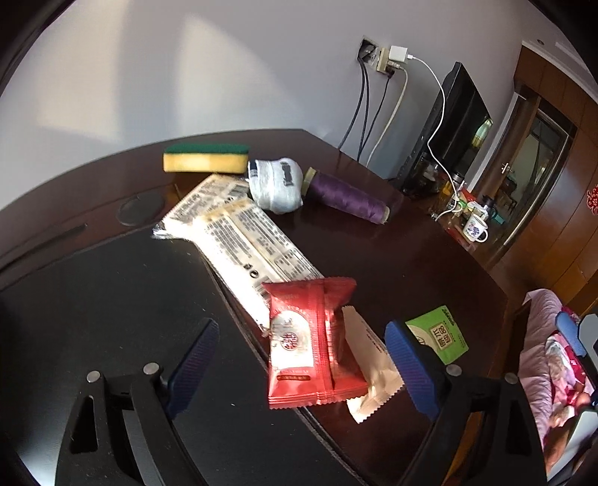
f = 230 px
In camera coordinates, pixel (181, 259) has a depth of 18 cm.
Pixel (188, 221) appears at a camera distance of 18 cm.
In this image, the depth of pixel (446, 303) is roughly 21 cm.
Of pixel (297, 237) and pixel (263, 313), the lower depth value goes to pixel (263, 313).
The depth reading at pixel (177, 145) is 24 cm.
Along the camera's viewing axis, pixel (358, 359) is 13 cm out.
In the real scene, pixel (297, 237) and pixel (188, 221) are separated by 11 cm, point to point.
